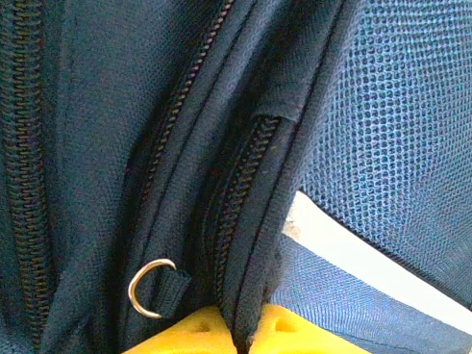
The sideways correction needed to align the end effector with the bag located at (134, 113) is 24 mm to the left.
The along-axis distance from the fingertips to the bag works out to 13 mm.
In the eye-in-hand camera, the up/down gap between the gripper's aim and the bag is 51 mm up.
